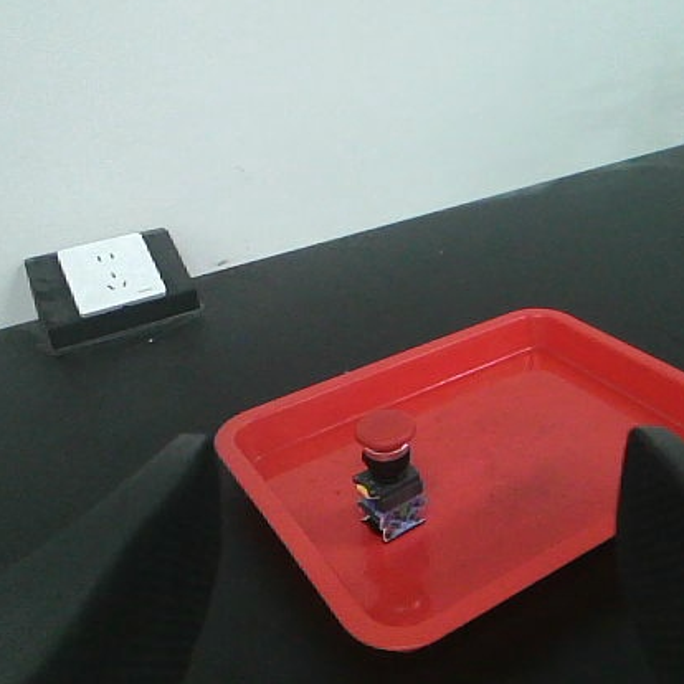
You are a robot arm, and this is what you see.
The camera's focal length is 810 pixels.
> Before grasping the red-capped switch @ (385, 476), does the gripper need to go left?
yes
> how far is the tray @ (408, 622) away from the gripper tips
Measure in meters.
~0.378m
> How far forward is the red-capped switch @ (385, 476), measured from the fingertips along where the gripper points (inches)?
~12.9in
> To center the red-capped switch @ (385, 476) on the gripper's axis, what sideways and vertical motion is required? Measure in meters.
left by 0.019m, then down by 0.229m
